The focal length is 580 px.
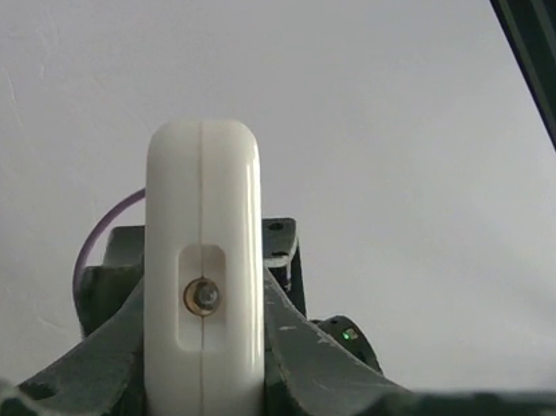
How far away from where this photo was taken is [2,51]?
2.278 ft

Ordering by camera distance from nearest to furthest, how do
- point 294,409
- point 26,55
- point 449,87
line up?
point 294,409, point 26,55, point 449,87

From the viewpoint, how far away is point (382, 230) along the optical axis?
2.743ft

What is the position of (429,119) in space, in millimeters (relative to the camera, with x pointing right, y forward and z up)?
(214, 854, 127)

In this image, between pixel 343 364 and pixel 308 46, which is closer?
pixel 343 364

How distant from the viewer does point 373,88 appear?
0.831 metres

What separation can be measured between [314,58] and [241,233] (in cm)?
75.4

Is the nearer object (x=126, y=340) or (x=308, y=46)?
(x=126, y=340)

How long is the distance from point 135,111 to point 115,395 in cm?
70.6

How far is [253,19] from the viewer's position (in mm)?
785

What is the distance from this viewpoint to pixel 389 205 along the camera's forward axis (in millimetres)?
839

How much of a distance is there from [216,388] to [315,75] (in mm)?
758

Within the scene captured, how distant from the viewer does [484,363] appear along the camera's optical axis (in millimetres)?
888

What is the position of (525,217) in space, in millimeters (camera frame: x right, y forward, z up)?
(363, 898, -14)

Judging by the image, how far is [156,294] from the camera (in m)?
0.084

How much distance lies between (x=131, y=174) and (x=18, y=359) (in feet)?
0.894

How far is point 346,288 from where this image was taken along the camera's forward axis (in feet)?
2.704

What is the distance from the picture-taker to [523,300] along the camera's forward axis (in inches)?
35.47

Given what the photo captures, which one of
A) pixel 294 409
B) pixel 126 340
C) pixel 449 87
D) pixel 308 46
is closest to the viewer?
pixel 294 409

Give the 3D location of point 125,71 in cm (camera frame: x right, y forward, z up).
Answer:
(-20.0, 73.9, 17.9)

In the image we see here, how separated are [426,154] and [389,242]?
5.43 inches

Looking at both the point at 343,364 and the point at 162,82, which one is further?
the point at 162,82

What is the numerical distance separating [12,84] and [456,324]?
27.43 inches
